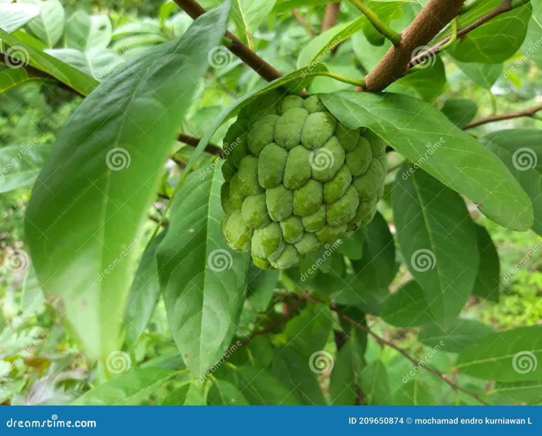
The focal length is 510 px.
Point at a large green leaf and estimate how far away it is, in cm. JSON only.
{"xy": [440, 151], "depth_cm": 22.6}
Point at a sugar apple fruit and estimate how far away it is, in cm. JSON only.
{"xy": [296, 180], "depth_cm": 23.6}
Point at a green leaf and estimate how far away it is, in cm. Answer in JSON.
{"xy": [112, 181], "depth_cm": 14.9}
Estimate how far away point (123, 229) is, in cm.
14.3
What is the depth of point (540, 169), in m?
0.332
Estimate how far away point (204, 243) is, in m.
0.298
